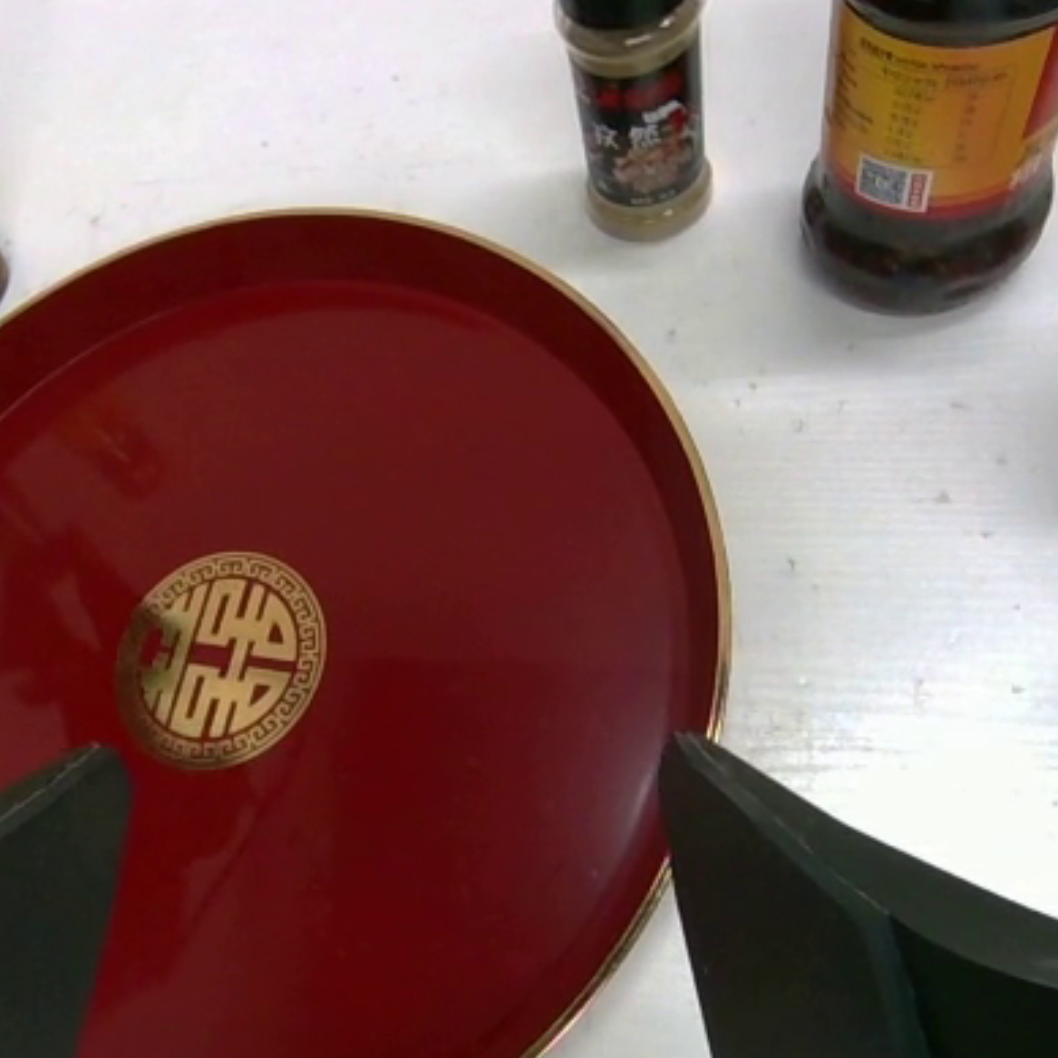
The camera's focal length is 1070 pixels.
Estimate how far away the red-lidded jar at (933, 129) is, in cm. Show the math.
Real size ≈ 5.4 cm
Opposite edges: (826, 117), (1053, 144)
Apparent size = √((1053 − 826)² + (144 − 117)²) = 229 px
Distance = focal length × real size ÷ apparent size = 1070 × 5.4 ÷ 229 = 25.2 cm
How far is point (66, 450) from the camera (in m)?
0.38
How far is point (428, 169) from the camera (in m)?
0.39
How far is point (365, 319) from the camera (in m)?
0.36
